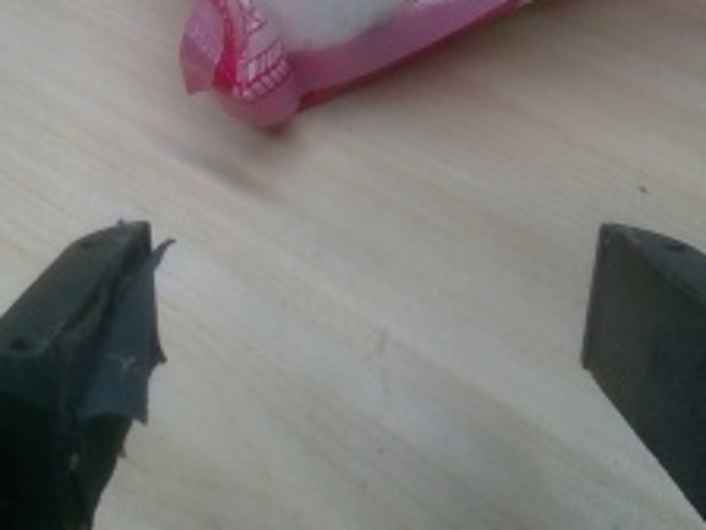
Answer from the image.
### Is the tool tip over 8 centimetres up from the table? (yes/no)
no

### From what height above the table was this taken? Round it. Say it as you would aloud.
thirteen centimetres

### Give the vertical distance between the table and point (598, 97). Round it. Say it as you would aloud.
zero centimetres

